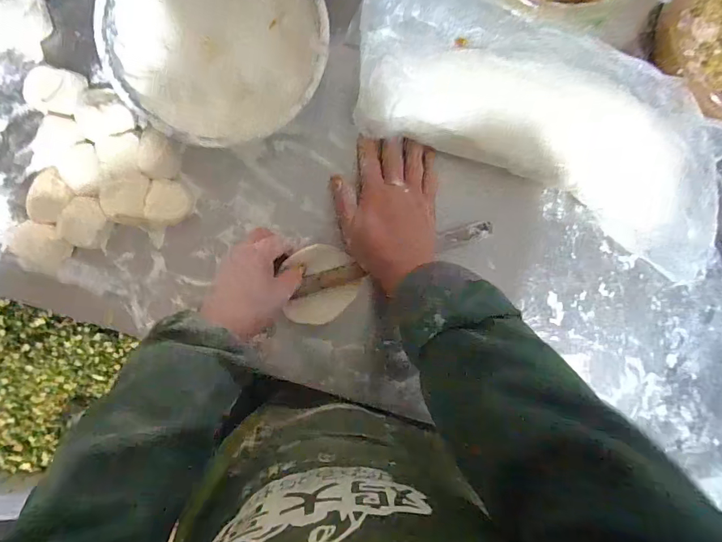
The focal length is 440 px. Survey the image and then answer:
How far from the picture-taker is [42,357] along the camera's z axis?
723mm

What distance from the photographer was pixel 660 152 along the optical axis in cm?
51.9

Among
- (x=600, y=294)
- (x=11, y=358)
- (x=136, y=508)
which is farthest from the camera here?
(x=11, y=358)

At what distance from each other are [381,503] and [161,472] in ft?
0.566

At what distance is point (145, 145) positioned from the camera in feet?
1.565

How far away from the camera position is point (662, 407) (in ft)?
1.950

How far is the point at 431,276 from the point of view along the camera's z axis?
1.393 ft

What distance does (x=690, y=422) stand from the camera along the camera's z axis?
60.1 centimetres

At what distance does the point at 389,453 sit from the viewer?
1.330 ft

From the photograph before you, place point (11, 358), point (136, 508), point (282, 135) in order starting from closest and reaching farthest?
1. point (136, 508)
2. point (282, 135)
3. point (11, 358)

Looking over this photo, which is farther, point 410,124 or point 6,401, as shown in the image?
point 6,401

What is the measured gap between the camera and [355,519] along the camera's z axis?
27.1 cm

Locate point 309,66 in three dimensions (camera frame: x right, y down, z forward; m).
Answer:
(-0.054, -0.210, 0.447)

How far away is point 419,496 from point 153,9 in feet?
1.722

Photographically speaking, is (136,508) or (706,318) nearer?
(136,508)

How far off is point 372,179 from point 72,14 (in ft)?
1.263

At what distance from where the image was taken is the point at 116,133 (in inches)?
18.73

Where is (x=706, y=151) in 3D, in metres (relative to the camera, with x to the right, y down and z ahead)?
(0.417, -0.145, 0.536)

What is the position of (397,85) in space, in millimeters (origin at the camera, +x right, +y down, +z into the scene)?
(37, -188, 444)

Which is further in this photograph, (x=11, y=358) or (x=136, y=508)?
(x=11, y=358)

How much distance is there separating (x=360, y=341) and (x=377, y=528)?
29.4 centimetres

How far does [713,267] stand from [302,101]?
551 millimetres

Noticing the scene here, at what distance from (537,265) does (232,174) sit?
1.292 ft
